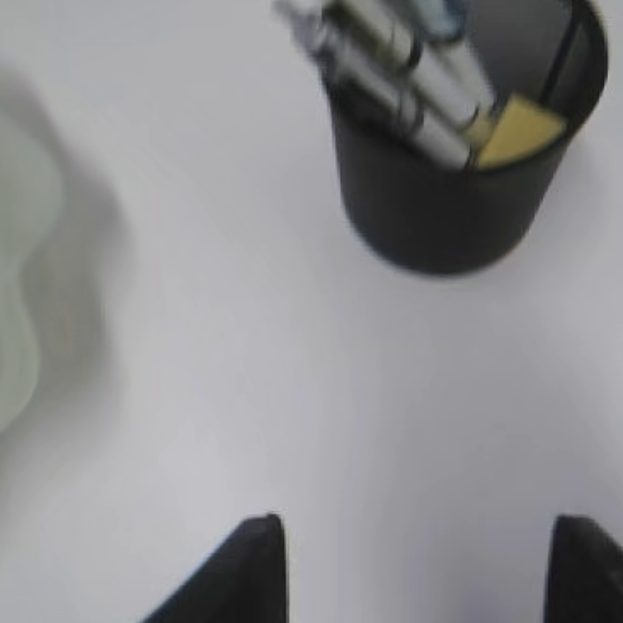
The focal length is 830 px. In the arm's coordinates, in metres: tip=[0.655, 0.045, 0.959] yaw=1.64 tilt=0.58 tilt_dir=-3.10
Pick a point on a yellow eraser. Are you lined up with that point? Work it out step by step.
Yellow eraser: at (523, 126)
Going straight down, the gripper lands at: (395, 551)
Error right in the picture ~ 0.036 m
Error up in the picture ~ 0.128 m
Picture right, in the arm's axes = (cos(yaw), sin(yaw)) = (cos(1.64), sin(1.64)) = (-0.069, 0.998)
Picture up, in the arm's axes = (-sin(yaw), cos(yaw)) = (-0.998, -0.069)
Move = error right * picture right + error up * picture up = 0.036 * (-0.069, 0.998) + 0.128 * (-0.998, -0.069) = (-0.130, 0.027) m
Goal = tip + move = (0.655, 0.045) + (-0.130, 0.027) = (0.525, 0.072) m
Length of the move = sqrt((-0.130)**2 + 0.027**2) = 0.133 m
Lined up (within 0.02 m)? 0.133 >= 0.02, so no
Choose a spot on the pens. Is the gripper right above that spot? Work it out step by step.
Pens: at (395, 48)
Going straight down, the gripper lands at: (395, 551)
Error right in the picture ~ -0.003 m
Error up in the picture ~ 0.142 m
Picture right, in the arm's axes = (cos(yaw), sin(yaw)) = (cos(1.64), sin(1.64)) = (-0.069, 0.998)
Picture up, in the arm's axes = (-sin(yaw), cos(yaw)) = (-0.998, -0.069)
Move = error right * picture right + error up * picture up = -0.003 * (-0.069, 0.998) + 0.142 * (-0.998, -0.069) = (-0.142, -0.013) m
Goal = tip + move = (0.655, 0.045) + (-0.142, -0.013) = (0.513, 0.032) m
Length of the move = sqrt((-0.142)**2 + (-0.013)**2) = 0.143 m
Lined up (within 0.02 m)? 0.143 >= 0.02, so no
